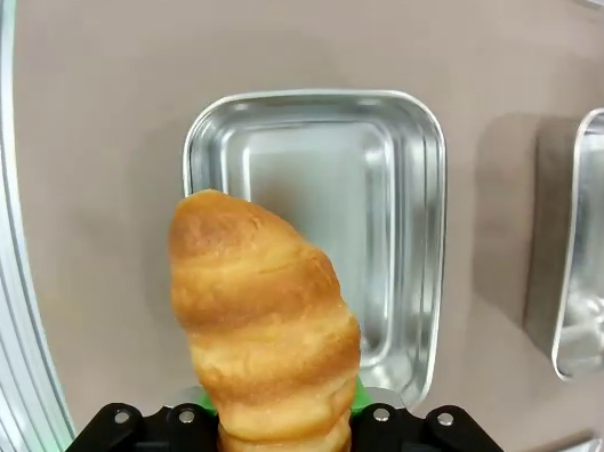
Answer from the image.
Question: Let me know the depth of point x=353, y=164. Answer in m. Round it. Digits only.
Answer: 0.25

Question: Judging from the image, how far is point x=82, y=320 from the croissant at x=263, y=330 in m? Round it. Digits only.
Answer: 0.22

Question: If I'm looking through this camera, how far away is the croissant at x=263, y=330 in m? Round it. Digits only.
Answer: 0.09

